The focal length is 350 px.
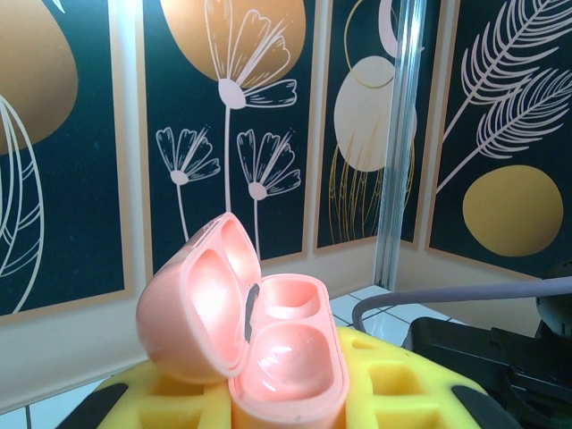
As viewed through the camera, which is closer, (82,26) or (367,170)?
(82,26)

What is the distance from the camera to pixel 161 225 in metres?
0.543

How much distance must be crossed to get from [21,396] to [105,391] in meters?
0.541

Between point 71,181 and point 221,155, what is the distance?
222mm

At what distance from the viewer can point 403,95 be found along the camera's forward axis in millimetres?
818

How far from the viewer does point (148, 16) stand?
476 mm

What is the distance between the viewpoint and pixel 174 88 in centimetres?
51.6

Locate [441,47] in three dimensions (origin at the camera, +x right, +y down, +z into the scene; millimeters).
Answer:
(339, -363, 753)

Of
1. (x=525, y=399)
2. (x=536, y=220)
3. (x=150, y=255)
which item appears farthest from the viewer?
(x=536, y=220)

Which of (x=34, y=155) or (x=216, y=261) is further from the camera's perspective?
(x=34, y=155)

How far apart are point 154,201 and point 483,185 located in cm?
63.4

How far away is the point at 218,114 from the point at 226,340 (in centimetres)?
54.0

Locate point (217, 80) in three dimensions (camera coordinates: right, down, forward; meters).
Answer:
(-0.105, -0.213, 0.554)

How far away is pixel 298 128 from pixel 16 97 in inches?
17.02

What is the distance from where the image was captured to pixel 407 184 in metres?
0.856

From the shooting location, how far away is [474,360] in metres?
0.196

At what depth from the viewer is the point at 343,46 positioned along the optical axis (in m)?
0.702

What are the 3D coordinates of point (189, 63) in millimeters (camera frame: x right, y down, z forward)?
(-140, -227, 523)

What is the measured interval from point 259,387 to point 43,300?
20.19 inches

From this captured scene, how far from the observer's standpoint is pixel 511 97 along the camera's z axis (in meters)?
0.663

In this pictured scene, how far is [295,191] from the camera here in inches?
27.47

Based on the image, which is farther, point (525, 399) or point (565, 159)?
point (565, 159)

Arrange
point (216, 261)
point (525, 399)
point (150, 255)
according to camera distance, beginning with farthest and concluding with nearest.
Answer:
point (150, 255)
point (525, 399)
point (216, 261)
